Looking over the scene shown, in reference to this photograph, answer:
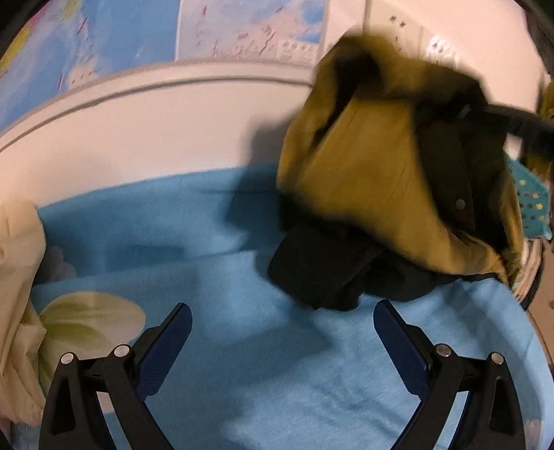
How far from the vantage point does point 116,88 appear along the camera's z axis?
0.163 metres

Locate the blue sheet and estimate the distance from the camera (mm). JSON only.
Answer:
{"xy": [281, 391], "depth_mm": 118}

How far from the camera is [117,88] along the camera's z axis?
16.3 centimetres

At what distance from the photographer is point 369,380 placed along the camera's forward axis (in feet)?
0.411

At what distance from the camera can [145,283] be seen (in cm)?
16.8

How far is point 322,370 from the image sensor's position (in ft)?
0.431

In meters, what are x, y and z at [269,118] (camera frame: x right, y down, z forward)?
(-0.010, -0.132, 0.256)

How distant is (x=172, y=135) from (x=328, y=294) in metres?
0.235

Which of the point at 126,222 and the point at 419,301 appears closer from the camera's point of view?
the point at 419,301

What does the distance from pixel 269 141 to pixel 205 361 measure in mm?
255

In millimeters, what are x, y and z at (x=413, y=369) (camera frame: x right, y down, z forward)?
(53, 54, 61)

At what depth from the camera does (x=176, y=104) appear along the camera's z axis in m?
0.207

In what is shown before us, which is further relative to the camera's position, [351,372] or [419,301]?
[419,301]

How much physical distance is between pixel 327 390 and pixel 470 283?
0.765 ft

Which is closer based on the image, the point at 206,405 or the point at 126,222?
the point at 206,405

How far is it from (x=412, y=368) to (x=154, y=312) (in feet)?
0.575

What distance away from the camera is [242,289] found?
17.7 centimetres

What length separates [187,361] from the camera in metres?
0.124
